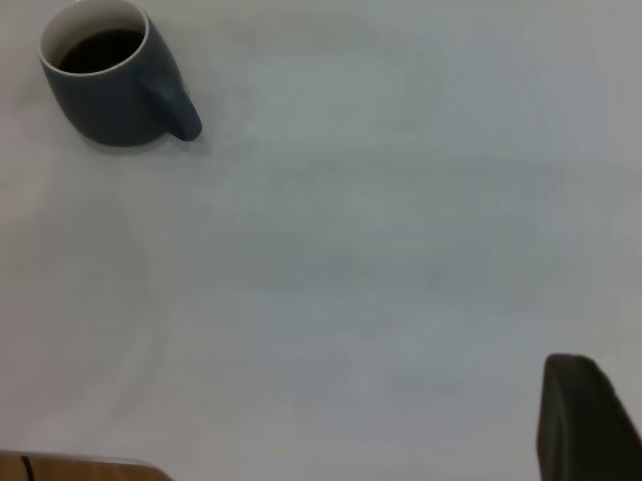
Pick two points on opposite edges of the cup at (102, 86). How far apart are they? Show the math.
True size ≈ 9.8 cm
Edges: (60, 107), (169, 53)
Size in pixels = √((169 - 60)² + (107 - 53)²) = 122 px
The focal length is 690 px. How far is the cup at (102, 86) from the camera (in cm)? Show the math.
Depth = focal length × true size / size in pixels = 690 × 9.8 / 122 = 55.4 cm
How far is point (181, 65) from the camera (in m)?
0.68
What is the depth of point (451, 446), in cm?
51.3
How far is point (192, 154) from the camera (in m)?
0.63
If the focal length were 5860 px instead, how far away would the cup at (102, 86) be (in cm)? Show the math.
Depth = focal length × true size / size in pixels = 5860 × 9.8 / 122 = 470.7 cm
